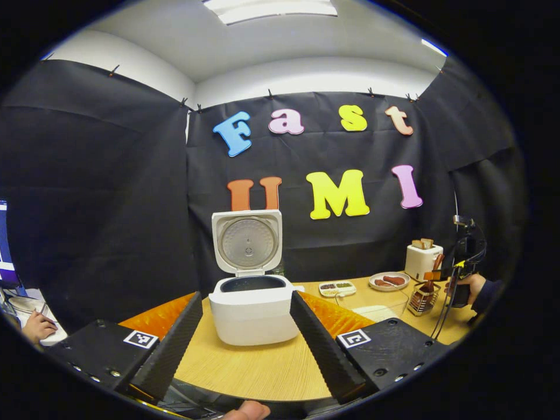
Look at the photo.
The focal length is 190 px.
> What's the spatial distance between the spot at (378,213) and the spot at (286,248)?
A: 577 millimeters
B: 1064 millimeters
A
> Distance of the spot at (140,121) from the lens?
A: 166 millimeters
B: 694 millimeters
C: 339 millimeters
D: 1418 millimeters
B
> camera to the spot at (216,87) distance pls
A: 1673 millimeters
B: 5115 millimeters
C: 8943 millimeters
D: 2925 millimeters
A
> Check: the spot at (311,282) nearer than 400 millimeters to camera?
A: No
B: Yes
A
